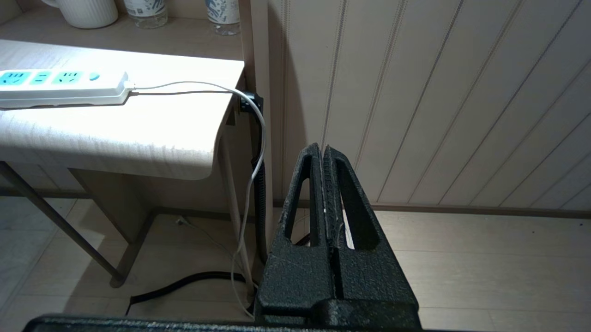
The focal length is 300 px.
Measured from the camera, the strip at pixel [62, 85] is 380 mm away.
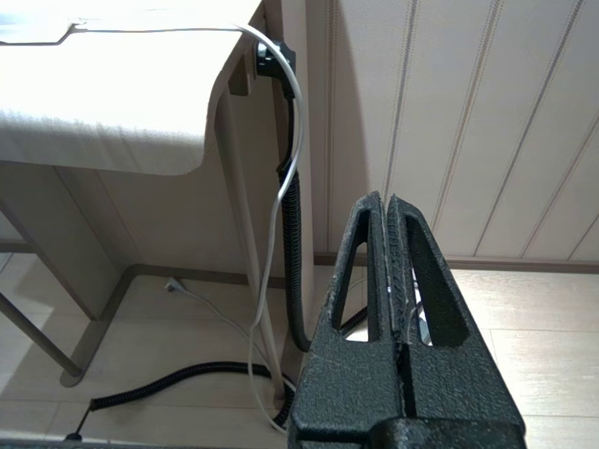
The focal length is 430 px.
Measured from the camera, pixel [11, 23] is 350 mm away.
